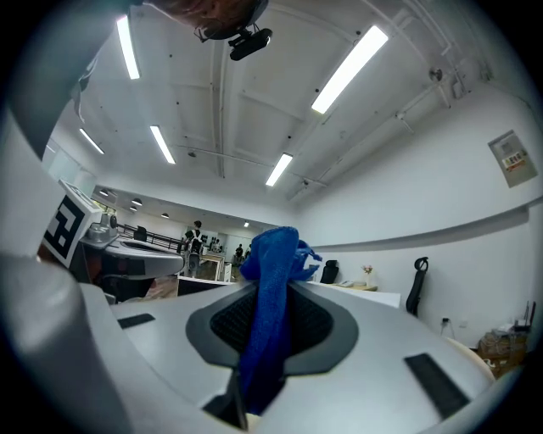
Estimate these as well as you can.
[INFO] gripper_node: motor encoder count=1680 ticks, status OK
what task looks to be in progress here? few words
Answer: Handling a blue cloth with the gripper
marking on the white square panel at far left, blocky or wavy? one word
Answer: Blocky
What is the depth value of the point at (201,106) (metres)?
Answer: 1.89 m
What depth would a depth sensor at the camera report for the point at (354,114) (metres)?
Answer: 1.54 m
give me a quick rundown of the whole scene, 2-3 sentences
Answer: A fisheye view shows gripper fingers with a bunched blue cloth between them. Behind is a bright room with white walls, long ceiling lights and exposed pipes. Desks and equipment are off to the left, and a framed sign hangs on the right wall.
For the cloth @ (270,314) and the point at (251,118), which is farther from the camera?
Answer: The point at (251,118)
How far away from the viewer does the point at (348,201) sit (metres)?
Answer: 2.41 m
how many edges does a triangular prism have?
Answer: Nine edges
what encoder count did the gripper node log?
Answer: The gripper node logged 1680 ticks.
